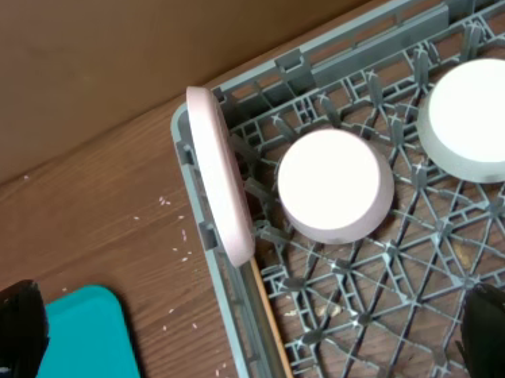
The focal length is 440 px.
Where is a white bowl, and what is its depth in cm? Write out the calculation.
Position in the image: (482, 124)
Opposite edges: (484, 60), (484, 181)
Apparent span = 181 - 60 = 121 px
True span ≈ 11.0 cm
Distance = focal length × true span / apparent span = 440 × 11.0 / 121 = 40.0 cm
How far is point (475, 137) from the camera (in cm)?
38.0
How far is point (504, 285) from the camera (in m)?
0.406
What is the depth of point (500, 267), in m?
0.412
